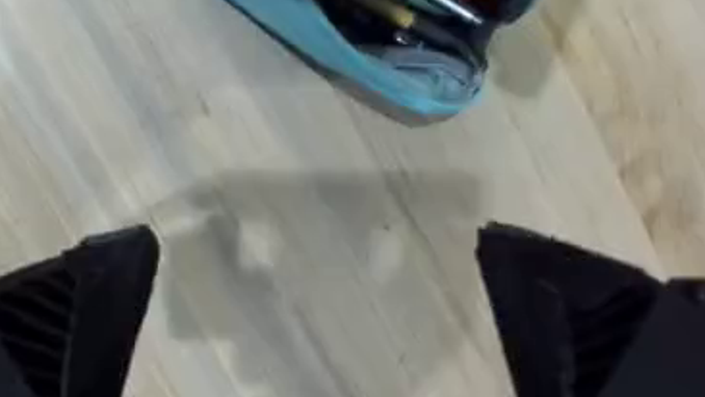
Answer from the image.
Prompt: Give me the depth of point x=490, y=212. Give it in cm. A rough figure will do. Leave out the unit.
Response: 46

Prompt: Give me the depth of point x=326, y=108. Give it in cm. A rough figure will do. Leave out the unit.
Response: 44

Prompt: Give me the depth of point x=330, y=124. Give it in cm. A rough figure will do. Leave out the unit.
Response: 44

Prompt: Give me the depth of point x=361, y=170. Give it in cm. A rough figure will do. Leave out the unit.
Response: 44

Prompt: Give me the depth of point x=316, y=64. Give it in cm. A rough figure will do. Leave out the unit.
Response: 43

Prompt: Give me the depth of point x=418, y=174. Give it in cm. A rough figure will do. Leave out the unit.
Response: 45

